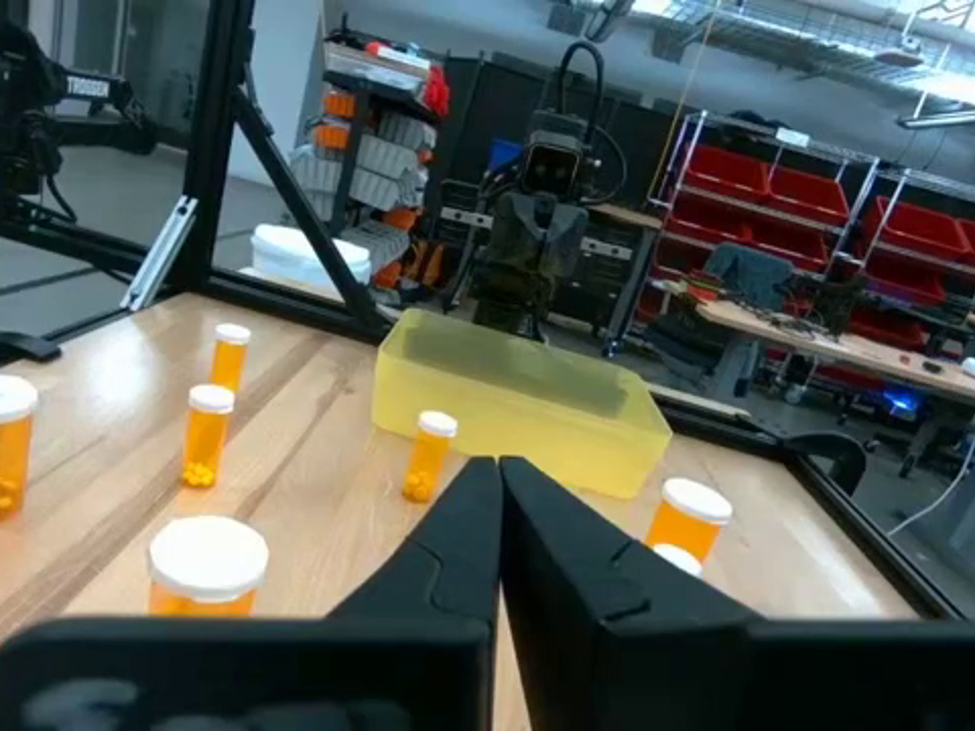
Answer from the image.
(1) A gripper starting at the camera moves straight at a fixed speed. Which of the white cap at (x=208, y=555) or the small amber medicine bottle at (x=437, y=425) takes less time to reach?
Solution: the white cap
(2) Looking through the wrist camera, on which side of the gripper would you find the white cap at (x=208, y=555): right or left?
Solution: left
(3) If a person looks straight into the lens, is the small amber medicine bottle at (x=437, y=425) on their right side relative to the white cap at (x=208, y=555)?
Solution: no
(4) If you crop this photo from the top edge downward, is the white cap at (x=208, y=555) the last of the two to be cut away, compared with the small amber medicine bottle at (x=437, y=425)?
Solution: yes
